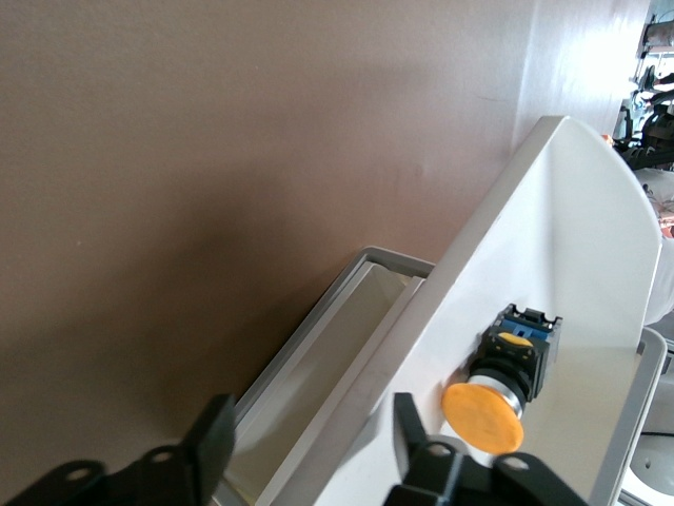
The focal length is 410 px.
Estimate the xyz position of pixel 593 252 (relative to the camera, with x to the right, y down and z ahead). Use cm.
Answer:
(16.9, -0.3, 27.0)

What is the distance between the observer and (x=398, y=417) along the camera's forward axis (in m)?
0.14

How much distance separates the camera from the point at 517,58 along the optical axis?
24.94 inches

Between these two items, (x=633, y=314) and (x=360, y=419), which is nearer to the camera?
(x=360, y=419)

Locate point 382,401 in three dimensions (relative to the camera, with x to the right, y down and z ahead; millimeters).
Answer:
(15, 50, 141)

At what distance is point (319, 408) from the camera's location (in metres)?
0.35

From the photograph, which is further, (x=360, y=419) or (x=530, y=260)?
(x=530, y=260)

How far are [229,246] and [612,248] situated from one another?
280mm

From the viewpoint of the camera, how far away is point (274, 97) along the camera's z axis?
1.082 ft

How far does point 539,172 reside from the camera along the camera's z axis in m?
0.22

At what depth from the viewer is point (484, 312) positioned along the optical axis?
213mm

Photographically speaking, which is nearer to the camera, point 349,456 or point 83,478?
point 83,478

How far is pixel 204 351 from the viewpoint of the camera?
35.1 centimetres

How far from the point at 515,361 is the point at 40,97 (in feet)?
0.95

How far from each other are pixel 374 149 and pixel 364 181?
0.04 meters

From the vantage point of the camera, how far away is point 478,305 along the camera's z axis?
20.4 centimetres

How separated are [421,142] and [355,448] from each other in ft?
1.41

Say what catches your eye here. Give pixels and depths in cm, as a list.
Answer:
- button (504, 371): 20.1 cm
